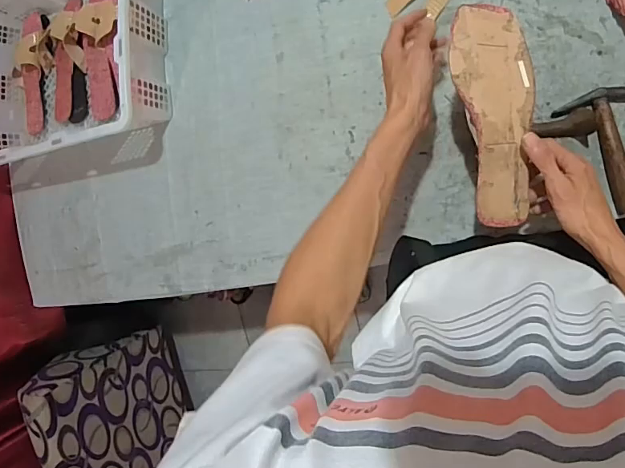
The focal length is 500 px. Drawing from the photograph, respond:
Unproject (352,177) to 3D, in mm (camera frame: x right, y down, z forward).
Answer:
(39, -55, 479)

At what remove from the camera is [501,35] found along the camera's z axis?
438 millimetres

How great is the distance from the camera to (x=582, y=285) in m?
0.392

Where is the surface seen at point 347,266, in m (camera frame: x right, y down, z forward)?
(0.032, 0.030, 0.455)

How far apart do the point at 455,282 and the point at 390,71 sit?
242mm

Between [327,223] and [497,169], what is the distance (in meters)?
0.191

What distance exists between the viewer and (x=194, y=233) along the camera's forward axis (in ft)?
2.629

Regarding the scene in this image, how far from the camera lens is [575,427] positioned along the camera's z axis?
20.1 cm

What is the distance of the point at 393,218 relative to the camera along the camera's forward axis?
696 millimetres

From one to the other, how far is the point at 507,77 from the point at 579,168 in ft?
0.399

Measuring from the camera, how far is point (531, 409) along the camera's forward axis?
8.63 inches

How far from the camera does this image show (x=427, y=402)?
24.4 cm

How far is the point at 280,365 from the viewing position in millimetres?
349

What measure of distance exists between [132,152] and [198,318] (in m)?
1.036

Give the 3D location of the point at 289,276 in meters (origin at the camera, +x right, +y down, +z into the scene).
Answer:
(-0.021, 0.038, 0.443)

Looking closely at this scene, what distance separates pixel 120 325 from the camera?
4.730 feet
